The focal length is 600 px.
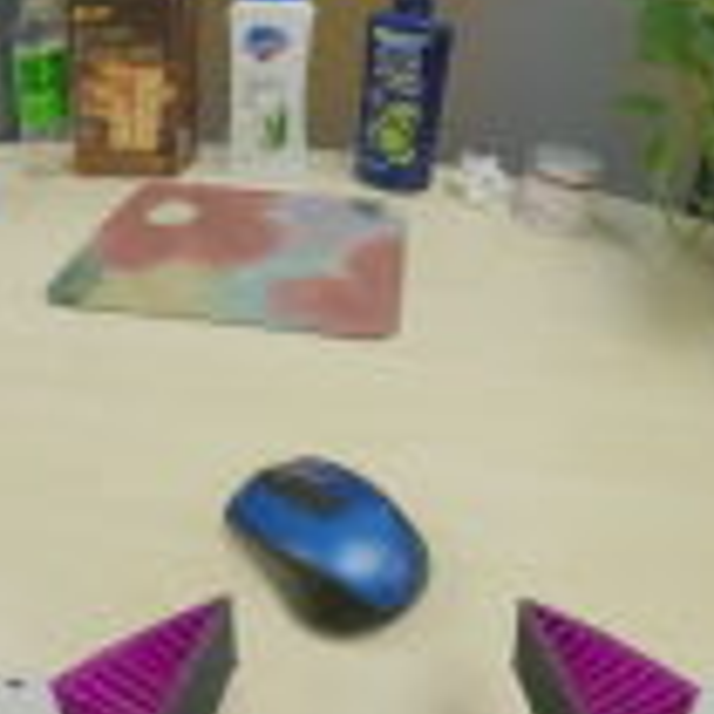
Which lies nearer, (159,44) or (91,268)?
(91,268)

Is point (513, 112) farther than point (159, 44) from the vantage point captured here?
Yes

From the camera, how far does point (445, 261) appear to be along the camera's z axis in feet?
1.525

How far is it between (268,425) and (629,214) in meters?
0.491

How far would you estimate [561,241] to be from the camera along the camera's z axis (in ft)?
1.709

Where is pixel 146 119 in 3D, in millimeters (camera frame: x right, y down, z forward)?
(-205, -232, 520)

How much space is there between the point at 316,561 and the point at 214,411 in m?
0.130

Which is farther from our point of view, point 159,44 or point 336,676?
point 159,44

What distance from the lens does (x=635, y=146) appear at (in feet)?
2.192

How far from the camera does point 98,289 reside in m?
0.398

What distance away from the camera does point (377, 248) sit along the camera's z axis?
466 millimetres

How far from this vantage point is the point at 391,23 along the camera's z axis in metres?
0.461

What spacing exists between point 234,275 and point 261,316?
0.180 feet

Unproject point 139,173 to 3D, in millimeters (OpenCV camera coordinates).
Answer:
(-221, -188, 557)

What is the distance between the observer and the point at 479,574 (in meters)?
0.252

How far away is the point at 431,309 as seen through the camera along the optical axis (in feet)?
1.352

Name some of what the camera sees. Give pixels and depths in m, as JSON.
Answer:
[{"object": "green-labelled packet", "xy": [44, 85], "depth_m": 0.501}, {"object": "worktop", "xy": [635, 411], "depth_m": 0.347}, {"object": "dark blue bottle", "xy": [411, 71], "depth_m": 0.480}, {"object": "white bottle", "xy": [275, 71], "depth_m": 0.493}, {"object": "small brown-topped container", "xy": [561, 193], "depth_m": 0.497}, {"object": "flat mouse mat", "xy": [234, 261], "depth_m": 0.435}]

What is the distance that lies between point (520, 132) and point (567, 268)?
29.3cm
